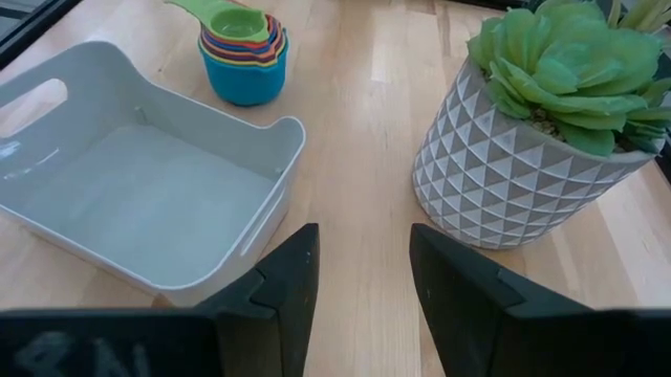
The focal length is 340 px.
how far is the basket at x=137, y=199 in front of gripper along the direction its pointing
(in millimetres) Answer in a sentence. Counting only the direction the gripper points, the basket at x=137, y=199 is ahead of the jaw tips by 152 mm.
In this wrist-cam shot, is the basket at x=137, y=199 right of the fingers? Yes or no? No.
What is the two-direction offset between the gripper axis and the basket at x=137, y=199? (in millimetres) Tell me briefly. Shift 168 mm to the left and 48 mm down.
